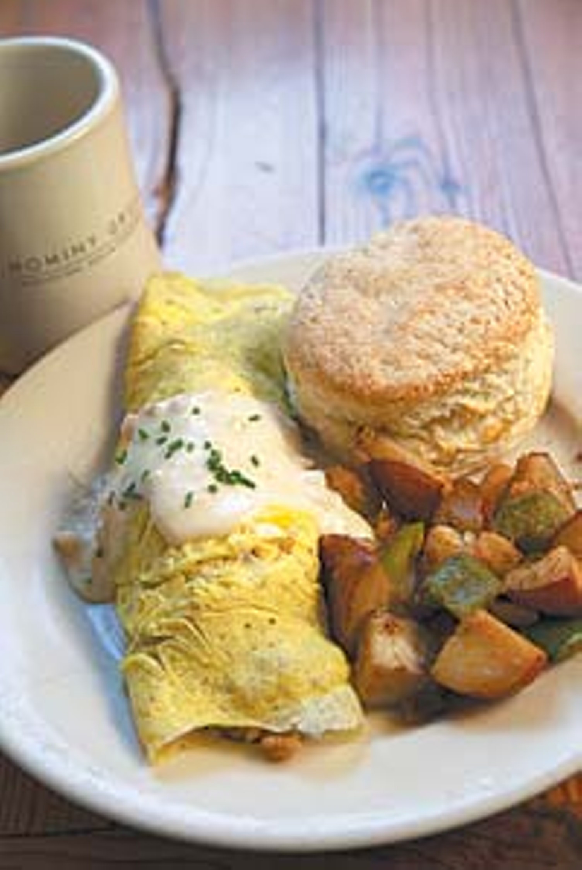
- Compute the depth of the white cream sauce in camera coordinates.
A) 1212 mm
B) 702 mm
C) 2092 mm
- B
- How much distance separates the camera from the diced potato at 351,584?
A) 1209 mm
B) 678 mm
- B
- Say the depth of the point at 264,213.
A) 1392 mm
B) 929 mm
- B
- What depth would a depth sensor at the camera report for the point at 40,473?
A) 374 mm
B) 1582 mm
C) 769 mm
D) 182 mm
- C
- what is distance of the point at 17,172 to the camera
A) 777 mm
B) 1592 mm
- A
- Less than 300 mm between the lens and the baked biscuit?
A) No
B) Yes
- A
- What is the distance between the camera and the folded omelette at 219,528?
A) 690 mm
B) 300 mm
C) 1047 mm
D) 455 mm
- A
